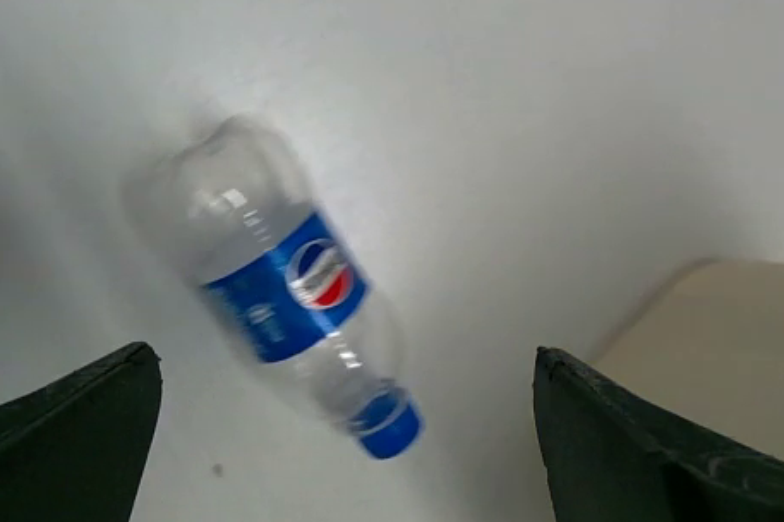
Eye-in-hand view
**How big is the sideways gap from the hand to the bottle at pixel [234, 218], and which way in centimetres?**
4.6 cm to the left

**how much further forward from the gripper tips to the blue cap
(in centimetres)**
5.8 cm

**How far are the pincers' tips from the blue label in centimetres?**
11.0 cm

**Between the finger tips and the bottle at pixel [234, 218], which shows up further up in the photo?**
the bottle at pixel [234, 218]

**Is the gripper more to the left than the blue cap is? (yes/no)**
yes

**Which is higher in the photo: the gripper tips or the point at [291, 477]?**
the gripper tips

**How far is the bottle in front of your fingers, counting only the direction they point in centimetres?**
9.7 cm

